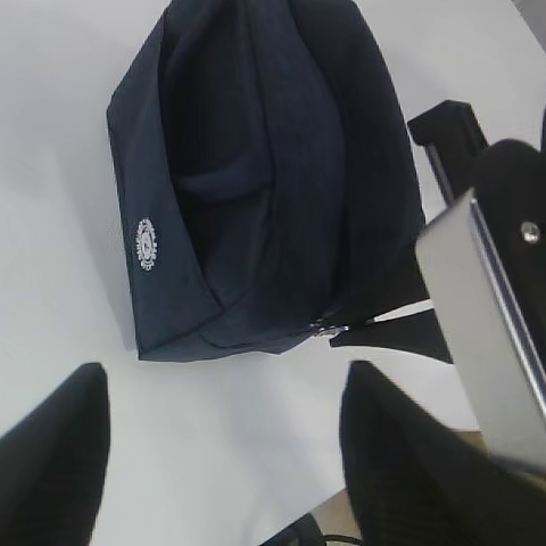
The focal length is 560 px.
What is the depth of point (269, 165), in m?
0.252
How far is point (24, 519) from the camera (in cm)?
7.0
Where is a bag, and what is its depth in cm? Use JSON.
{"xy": [267, 184], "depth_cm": 25.2}
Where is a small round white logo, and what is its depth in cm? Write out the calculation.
Location: (146, 245)
Opposite edges: (146, 217), (146, 270)
Apparent size = 270 - 217 = 53 px
Real size ≈ 3.3 cm
Distance from the camera = focal length * real size / apparent size = 560 * 3.3 / 53 = 34.9 cm
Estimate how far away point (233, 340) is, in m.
0.293
